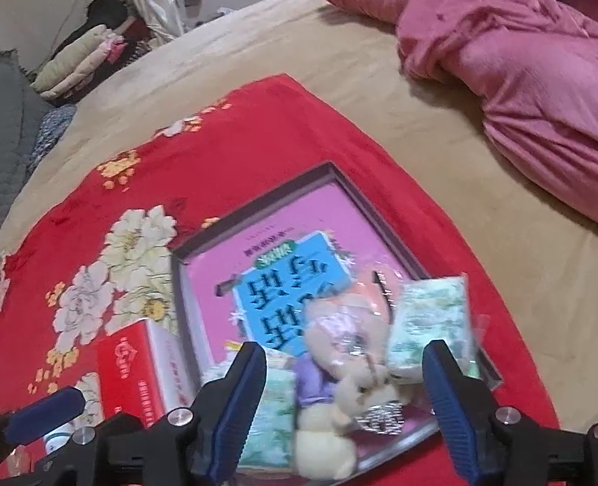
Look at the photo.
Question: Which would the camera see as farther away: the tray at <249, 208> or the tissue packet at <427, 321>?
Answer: The tray.

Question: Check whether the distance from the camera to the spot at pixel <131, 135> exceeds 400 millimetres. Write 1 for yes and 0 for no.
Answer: 1

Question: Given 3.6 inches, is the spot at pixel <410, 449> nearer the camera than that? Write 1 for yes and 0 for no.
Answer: 0

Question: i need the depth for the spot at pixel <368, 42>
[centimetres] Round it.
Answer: ~69 centimetres.

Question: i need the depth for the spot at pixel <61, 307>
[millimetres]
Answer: ~480 millimetres.

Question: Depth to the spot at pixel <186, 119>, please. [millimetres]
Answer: ~656 millimetres.

